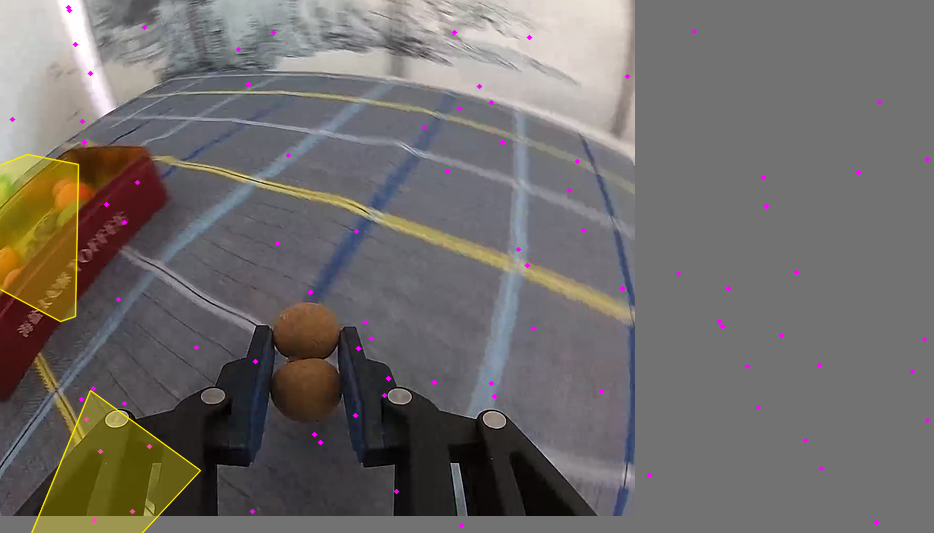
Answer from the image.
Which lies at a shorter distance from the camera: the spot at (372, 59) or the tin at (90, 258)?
The tin at (90, 258)
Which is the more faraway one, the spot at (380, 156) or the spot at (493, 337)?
The spot at (380, 156)
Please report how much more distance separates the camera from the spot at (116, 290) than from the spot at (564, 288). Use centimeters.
2.7 cm
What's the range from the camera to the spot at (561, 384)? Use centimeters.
11.9 cm
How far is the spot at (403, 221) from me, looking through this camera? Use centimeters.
21.2 cm
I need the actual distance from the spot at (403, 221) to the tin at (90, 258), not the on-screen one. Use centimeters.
22.6 cm
